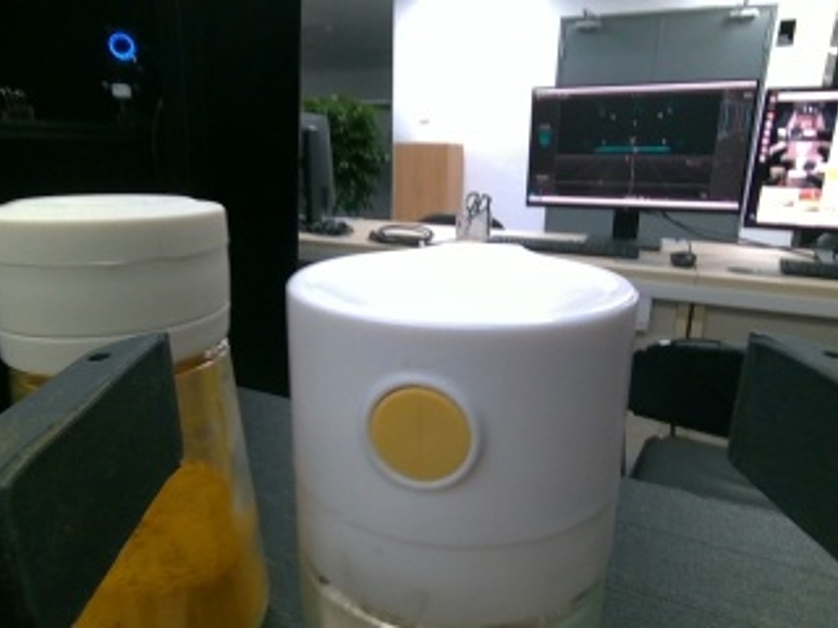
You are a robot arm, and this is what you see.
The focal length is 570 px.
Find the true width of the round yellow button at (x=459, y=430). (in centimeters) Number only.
1.7

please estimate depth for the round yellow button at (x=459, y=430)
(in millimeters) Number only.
88

